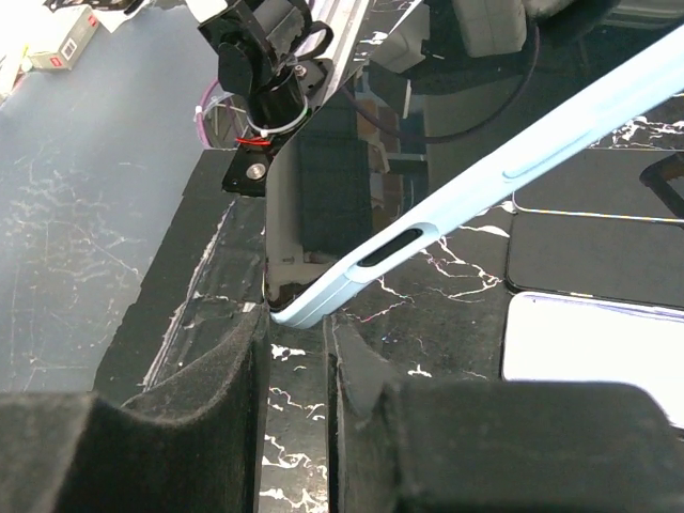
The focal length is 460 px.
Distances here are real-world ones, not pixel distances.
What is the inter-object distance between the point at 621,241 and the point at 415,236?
1.013 ft

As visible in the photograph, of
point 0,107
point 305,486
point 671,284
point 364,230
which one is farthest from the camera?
point 0,107

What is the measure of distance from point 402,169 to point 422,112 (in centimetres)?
1.4

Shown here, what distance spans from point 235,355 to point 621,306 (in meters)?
0.31

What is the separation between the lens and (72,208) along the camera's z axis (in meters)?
0.49

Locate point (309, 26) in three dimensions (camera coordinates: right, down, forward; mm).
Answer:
(-29, -205, 411)

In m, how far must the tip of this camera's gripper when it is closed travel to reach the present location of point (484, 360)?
0.21

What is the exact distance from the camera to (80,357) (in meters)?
0.39

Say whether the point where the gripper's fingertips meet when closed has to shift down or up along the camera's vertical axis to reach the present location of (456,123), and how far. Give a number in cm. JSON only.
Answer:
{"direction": "up", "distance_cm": 4.7}

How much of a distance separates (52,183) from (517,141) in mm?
575

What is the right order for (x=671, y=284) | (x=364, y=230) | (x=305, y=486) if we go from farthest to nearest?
(x=671, y=284)
(x=305, y=486)
(x=364, y=230)

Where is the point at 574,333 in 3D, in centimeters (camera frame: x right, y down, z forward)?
(15.7, 5.2, 31.7)

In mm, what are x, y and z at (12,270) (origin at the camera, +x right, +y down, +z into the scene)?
(-340, 15, 460)

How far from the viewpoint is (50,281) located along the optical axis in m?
0.44

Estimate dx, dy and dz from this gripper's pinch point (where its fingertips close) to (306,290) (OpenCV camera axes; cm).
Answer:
(0.5, -1.0, -2.9)

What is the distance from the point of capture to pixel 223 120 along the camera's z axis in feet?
1.70

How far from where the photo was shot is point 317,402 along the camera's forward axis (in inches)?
12.95

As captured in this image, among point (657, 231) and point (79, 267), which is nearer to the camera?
point (657, 231)

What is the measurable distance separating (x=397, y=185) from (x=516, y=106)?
0.03m

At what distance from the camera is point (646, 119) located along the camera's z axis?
0.41 meters

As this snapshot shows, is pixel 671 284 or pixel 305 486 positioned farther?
pixel 671 284

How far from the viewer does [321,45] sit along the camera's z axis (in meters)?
0.52

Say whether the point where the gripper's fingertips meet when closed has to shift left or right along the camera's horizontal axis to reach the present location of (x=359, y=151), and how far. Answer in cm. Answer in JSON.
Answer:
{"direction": "right", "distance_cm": 1.9}

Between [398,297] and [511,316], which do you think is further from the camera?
[398,297]

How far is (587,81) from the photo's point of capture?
8.0cm

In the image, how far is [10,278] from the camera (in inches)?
17.86

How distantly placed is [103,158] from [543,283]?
1.576 feet
